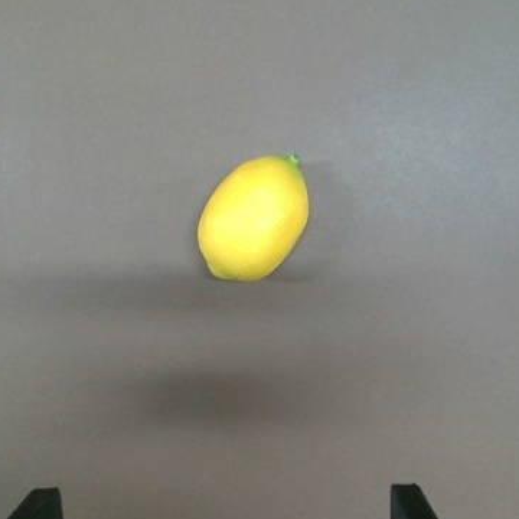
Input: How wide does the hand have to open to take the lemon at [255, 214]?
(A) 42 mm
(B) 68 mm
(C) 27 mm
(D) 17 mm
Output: B
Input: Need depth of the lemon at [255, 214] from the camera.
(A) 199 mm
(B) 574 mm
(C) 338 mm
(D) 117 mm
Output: C
